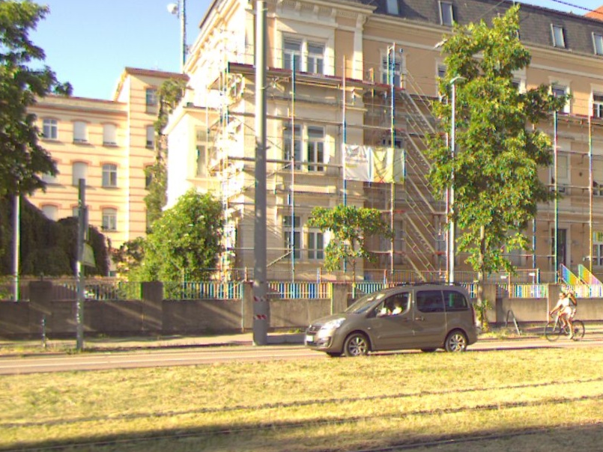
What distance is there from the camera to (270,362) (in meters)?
15.3

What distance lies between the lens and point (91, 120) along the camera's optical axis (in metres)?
75.9

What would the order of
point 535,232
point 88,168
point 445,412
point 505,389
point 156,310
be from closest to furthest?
point 445,412
point 505,389
point 156,310
point 535,232
point 88,168

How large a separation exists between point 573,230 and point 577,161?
414 cm

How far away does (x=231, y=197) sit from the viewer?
37.9m

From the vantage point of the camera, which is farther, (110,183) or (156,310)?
(110,183)

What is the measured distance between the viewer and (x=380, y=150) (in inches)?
1465

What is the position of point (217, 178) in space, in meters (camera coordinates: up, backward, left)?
(2.12, -36.17, 3.80)

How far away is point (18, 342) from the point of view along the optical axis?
21.5 metres

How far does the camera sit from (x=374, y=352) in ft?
59.4

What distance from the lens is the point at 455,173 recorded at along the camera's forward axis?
83.6 ft

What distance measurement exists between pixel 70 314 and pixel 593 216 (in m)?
31.4

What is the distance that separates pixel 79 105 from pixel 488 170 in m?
56.8

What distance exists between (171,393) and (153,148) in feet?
181

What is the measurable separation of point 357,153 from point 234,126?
6120 mm

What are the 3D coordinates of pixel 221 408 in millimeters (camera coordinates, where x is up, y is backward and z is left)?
(-2156, -9226, 956)

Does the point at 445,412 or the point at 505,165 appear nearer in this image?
the point at 445,412

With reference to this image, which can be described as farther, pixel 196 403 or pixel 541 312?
pixel 541 312

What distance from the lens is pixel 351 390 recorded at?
35.6ft

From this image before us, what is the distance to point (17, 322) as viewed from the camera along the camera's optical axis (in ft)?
83.1

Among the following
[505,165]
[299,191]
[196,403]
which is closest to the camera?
[196,403]

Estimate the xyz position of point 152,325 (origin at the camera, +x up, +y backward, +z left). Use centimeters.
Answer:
(-334, -2654, 502)

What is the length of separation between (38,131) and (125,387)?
12.6 meters
